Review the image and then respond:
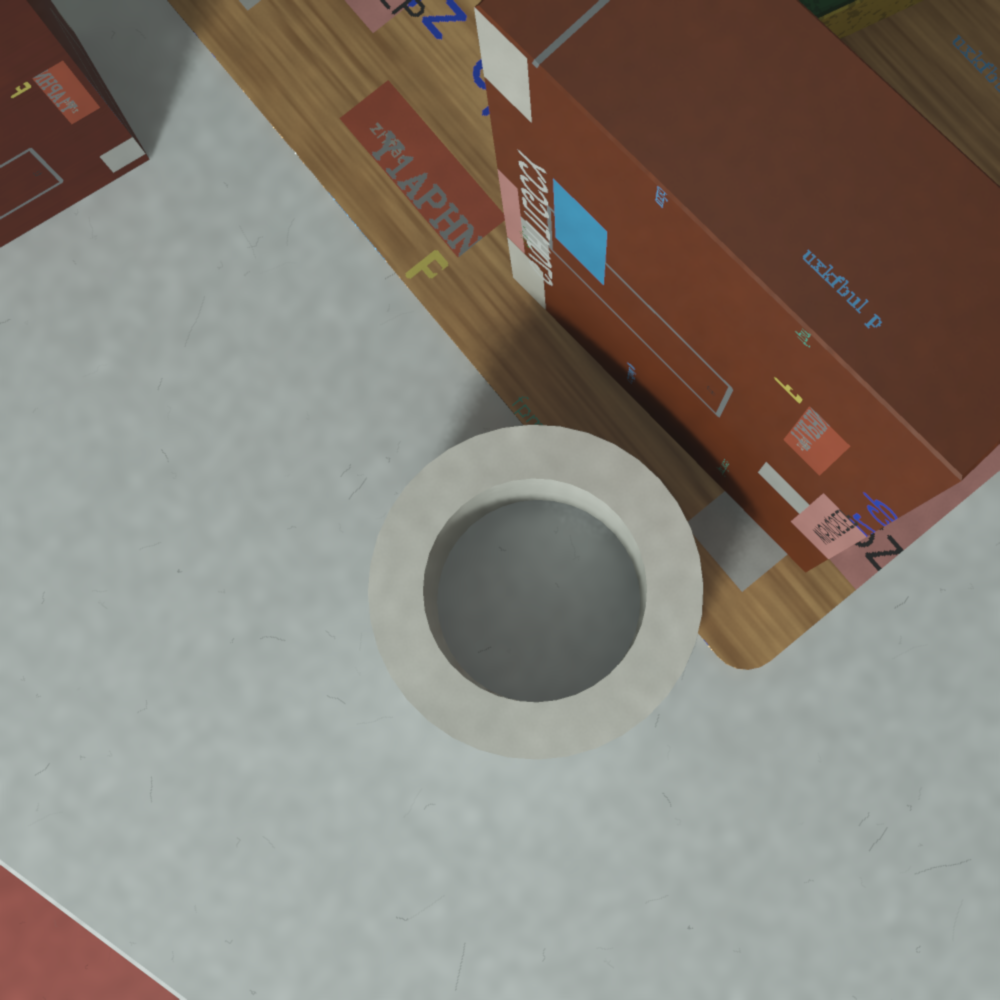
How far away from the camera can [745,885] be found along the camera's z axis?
19.11 inches

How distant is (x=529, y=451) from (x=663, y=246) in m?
0.134

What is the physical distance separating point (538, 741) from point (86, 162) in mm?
280

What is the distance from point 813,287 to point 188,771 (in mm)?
311

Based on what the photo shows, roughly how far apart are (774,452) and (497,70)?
0.141m

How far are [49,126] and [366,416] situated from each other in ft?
0.507

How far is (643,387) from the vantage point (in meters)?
0.483

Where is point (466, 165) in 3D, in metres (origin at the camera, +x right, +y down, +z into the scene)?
(-0.013, -0.132, 0.531)

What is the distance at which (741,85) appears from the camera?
1.028 ft

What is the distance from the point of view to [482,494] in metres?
0.467

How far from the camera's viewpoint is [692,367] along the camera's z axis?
40.8cm

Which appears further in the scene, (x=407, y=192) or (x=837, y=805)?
(x=407, y=192)

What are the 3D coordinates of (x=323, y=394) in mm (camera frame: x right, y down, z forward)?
(-68, -41, 522)

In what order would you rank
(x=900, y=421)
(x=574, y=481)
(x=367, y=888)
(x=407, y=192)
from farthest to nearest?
(x=407, y=192) > (x=367, y=888) > (x=574, y=481) > (x=900, y=421)

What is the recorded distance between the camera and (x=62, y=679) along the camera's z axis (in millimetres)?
511

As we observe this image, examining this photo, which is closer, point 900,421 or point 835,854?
point 900,421

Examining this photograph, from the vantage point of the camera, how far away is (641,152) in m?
0.312

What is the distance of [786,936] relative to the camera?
0.482m

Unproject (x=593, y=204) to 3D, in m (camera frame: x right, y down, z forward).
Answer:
(0.025, -0.080, 0.364)

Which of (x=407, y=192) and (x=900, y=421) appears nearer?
(x=900, y=421)

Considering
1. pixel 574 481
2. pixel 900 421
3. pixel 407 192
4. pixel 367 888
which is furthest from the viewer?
pixel 407 192

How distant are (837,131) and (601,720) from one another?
0.214 meters

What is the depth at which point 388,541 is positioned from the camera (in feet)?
1.513
